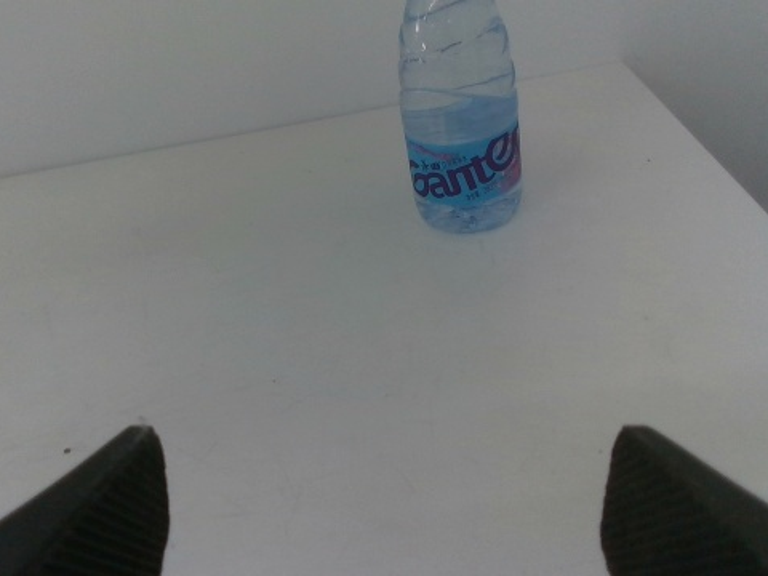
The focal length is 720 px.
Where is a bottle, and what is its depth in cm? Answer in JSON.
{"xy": [460, 95], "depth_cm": 37.8}
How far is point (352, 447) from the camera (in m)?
0.317
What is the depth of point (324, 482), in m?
0.305
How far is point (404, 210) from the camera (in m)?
0.472
